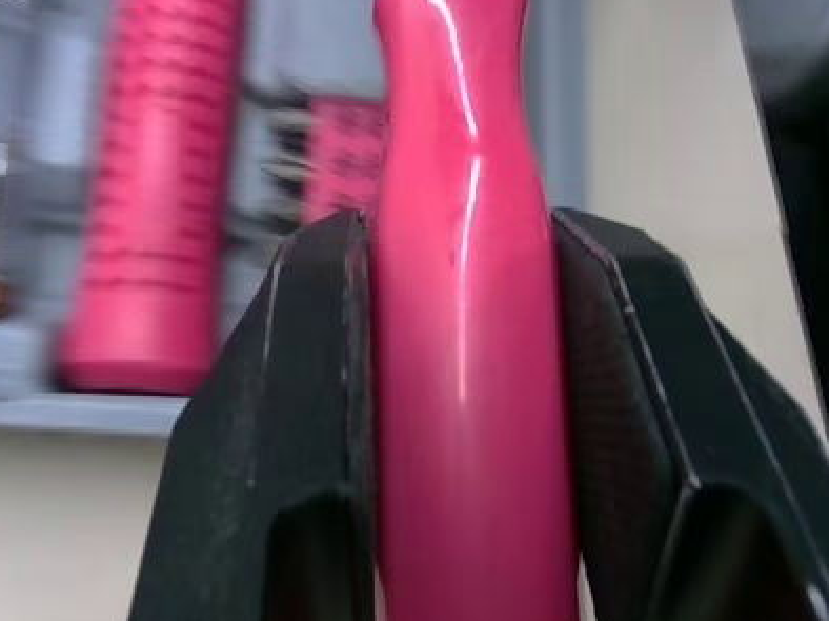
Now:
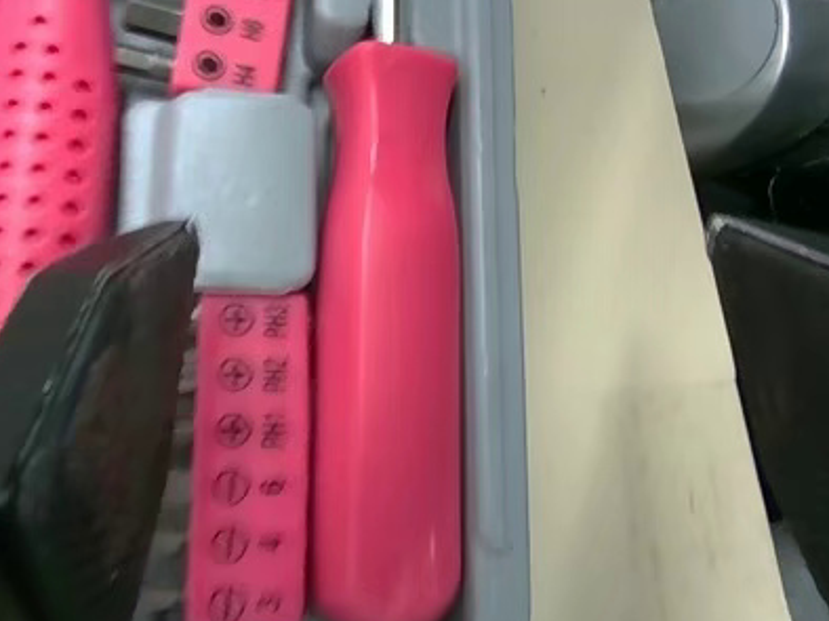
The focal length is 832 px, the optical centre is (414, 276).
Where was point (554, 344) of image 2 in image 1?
[616, 182]
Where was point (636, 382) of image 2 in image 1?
[690, 221]
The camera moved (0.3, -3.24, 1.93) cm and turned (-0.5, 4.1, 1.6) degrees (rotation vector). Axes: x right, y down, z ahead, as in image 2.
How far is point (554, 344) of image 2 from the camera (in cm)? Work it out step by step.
Match in image 1: (616, 182)
Lens distortion: small
With the camera's turn undone = (616, 182) rotated by (0.5, -4.1, -1.6) degrees = (551, 171)
Disparity in y = 171 - 344 = -173 px
Pixels from centre = 171 - 276 = -105 px
Depth = (focal length · move down - pixels from centre · move ahead) / disparity = (832 · (-3.24) - (-105) · 1.93) / (-173) = (-2695.68 - (-202.65)) / (-173) = -2493.03 / (-173) = 14.4 cm
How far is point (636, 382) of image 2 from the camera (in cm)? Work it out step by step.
Match in image 1: (690, 221)
Lens distortion: small
With the camera's turn undone = (690, 221) rotated by (0.5, -4.1, -1.6) degrees = (624, 208)
Disparity in y = 208 - 382 = -174 px
Pixels from centre = 208 - 276 = -68 px
Depth = (focal length · move down - pixels from centre · move ahead) / disparity = (832 · (-3.24) - (-68) · 1.93) / (-174) = (-2695.68 - (-131.24)) / (-174) = -2564.44 / (-174) = 14.7 cm
